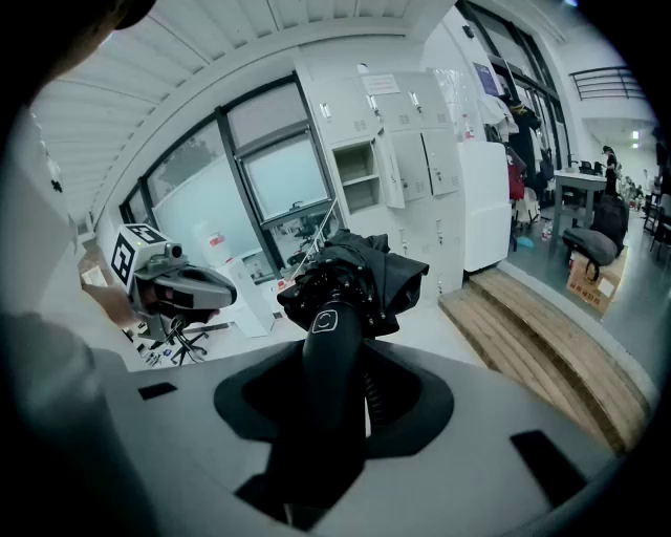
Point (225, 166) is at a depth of 1.420 metres.
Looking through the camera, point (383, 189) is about 0.910 metres away.
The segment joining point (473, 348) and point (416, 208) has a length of 1.059 metres.
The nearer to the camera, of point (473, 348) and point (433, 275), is point (473, 348).
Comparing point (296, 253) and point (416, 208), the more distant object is point (296, 253).
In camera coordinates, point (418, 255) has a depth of 1.091 metres.
